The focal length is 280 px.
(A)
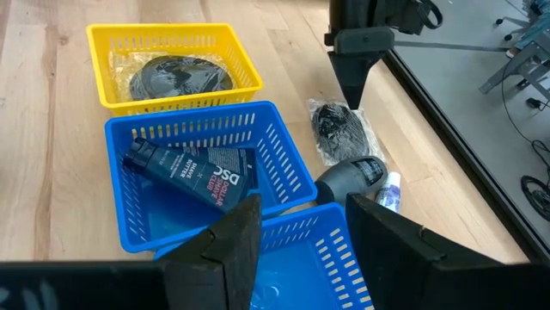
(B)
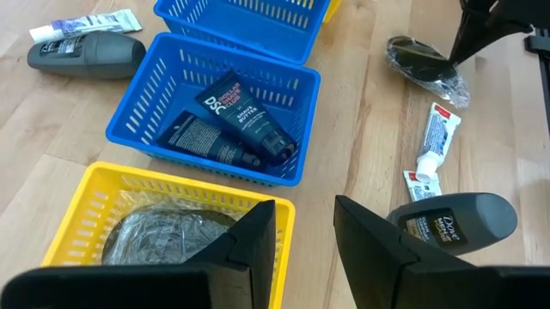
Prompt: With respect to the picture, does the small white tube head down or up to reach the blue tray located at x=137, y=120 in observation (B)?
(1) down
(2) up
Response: (1)

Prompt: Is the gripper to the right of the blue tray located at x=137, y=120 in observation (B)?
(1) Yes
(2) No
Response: (1)

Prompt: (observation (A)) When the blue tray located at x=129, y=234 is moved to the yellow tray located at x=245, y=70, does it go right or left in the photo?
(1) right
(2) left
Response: (1)

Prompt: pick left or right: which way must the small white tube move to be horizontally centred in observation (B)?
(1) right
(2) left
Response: (1)

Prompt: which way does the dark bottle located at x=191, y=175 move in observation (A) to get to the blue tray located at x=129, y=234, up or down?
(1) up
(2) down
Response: (2)

